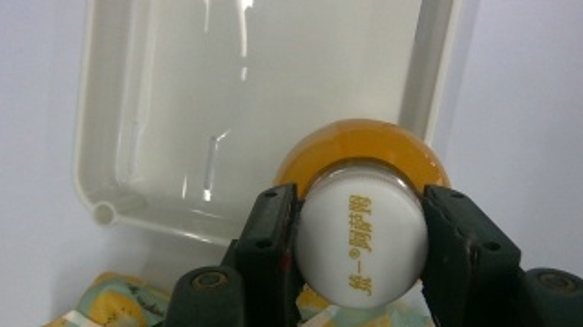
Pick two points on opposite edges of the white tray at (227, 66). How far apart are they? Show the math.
Actual span ≈ 21.2 cm
Opposite edges: (79, 115), (430, 115)
Span in the image = 430 − 79 = 351 px
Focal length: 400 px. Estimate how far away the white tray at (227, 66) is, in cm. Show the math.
Depth = focal length × actual span ÷ span in the image = 400 × 21.2 ÷ 351 = 24.2 cm
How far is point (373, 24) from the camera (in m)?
0.25
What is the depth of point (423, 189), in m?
0.12
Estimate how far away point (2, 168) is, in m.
0.28
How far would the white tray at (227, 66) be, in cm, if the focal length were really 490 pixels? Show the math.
Depth = focal length × actual span ÷ span in the image = 490 × 21.2 ÷ 351 = 29.6 cm
